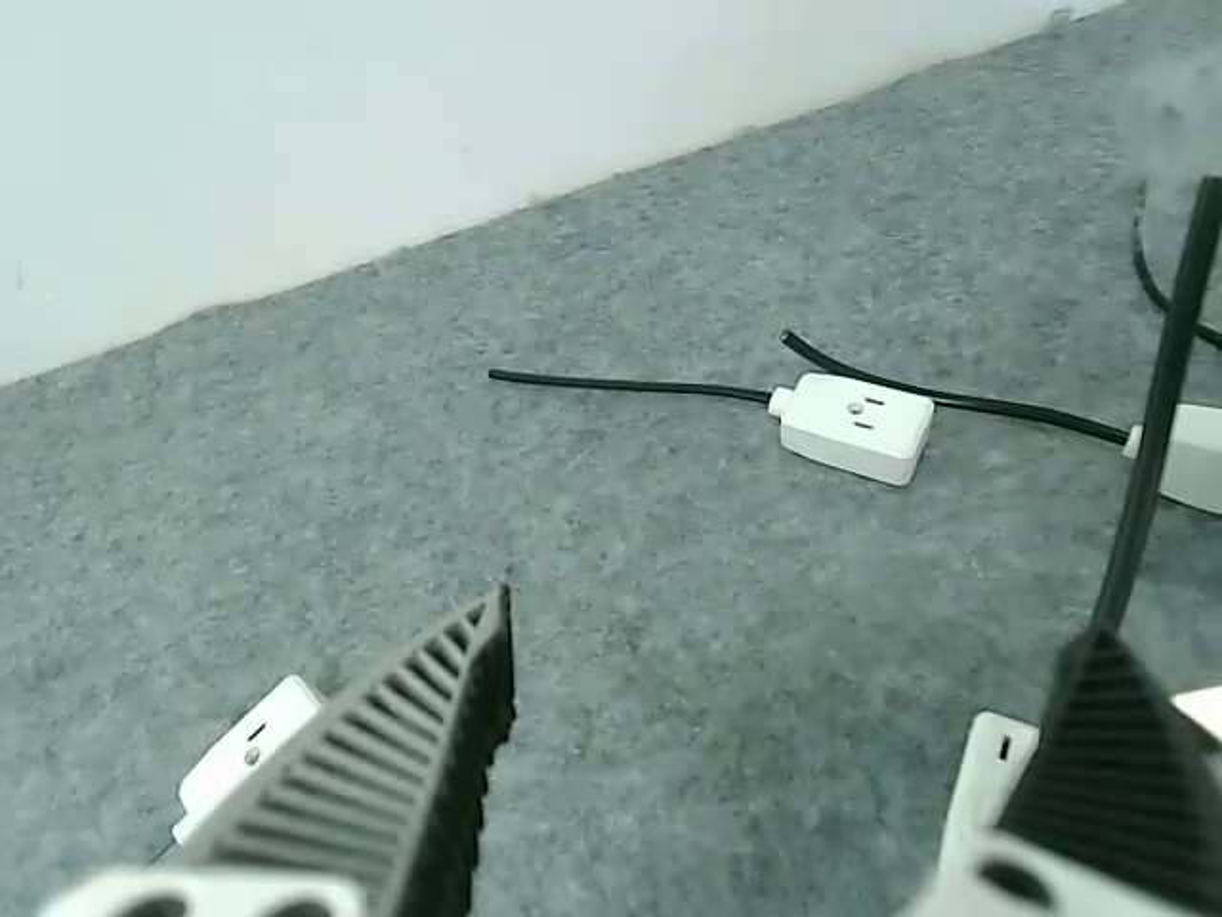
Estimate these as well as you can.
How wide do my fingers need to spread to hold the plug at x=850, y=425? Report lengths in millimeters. 33
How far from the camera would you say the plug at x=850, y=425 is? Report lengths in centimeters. 31.2
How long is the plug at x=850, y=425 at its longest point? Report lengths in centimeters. 5.7
